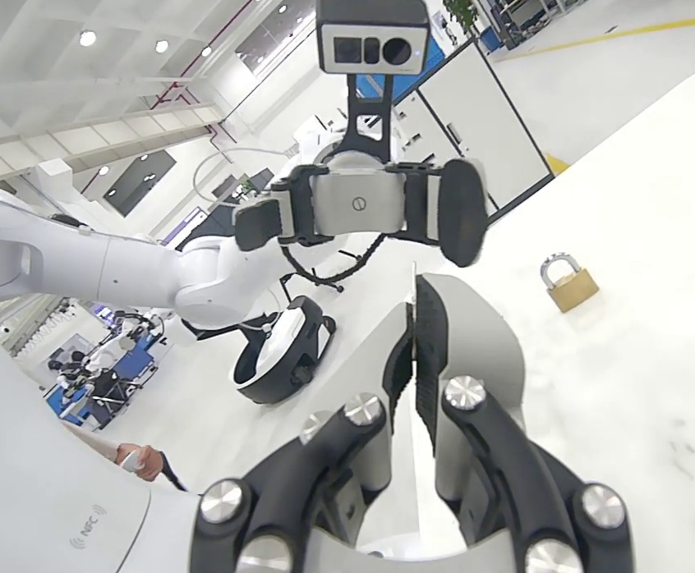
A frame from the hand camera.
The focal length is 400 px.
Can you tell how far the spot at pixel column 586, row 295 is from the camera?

37.5 cm, roughly.

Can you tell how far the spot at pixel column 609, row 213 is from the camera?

44.3 cm, roughly.

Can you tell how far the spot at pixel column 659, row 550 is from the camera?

19.3 cm, roughly.

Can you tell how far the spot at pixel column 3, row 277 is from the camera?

48.5 cm, roughly.

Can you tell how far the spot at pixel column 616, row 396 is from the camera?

28.0 cm, roughly.

